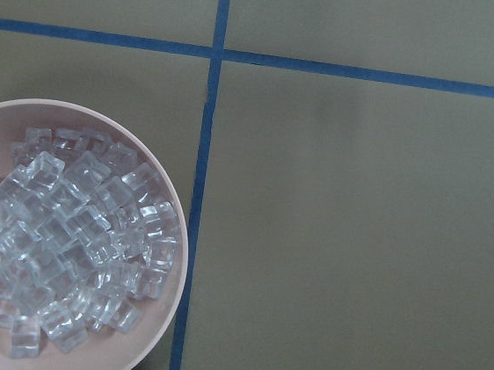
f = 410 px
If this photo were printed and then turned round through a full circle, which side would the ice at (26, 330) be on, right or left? left
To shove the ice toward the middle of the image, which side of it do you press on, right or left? left
